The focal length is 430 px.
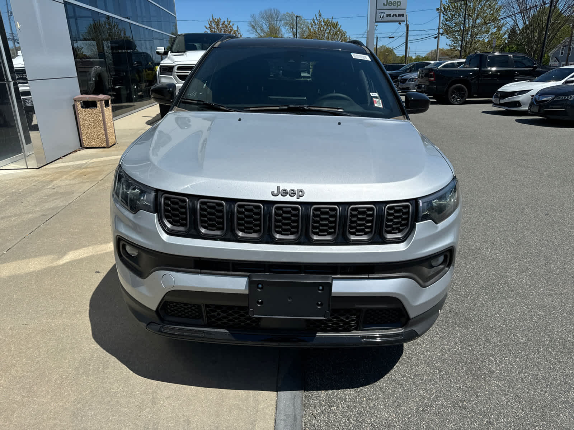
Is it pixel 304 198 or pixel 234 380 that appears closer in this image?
pixel 304 198

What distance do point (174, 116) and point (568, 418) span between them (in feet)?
9.17

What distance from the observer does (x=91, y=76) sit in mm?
10578

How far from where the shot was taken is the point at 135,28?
14.9 meters

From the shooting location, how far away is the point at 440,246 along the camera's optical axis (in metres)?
2.02

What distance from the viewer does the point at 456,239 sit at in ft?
6.97

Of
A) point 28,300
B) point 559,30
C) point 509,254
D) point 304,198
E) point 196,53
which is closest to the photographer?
point 304,198

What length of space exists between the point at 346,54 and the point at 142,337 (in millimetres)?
2651

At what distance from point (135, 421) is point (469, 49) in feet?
164

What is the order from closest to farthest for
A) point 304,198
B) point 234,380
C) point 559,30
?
point 304,198
point 234,380
point 559,30

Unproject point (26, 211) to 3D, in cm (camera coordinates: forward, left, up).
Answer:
(483, 290, 4)

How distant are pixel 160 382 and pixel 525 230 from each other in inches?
150

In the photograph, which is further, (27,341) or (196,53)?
(196,53)

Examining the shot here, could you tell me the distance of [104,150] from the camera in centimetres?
820

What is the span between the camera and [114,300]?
3.09m

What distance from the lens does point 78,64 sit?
9664 mm

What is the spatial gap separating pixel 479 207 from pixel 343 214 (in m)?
3.82

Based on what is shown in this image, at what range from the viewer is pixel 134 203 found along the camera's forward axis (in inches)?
79.3

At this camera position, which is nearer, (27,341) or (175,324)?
(175,324)

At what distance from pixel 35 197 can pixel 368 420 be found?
4.87 m

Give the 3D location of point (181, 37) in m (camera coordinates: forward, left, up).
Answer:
(11.82, 2.86, 4.83)

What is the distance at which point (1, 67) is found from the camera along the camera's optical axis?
632cm

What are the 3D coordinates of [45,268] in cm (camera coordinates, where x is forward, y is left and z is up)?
(353, 196, -43)
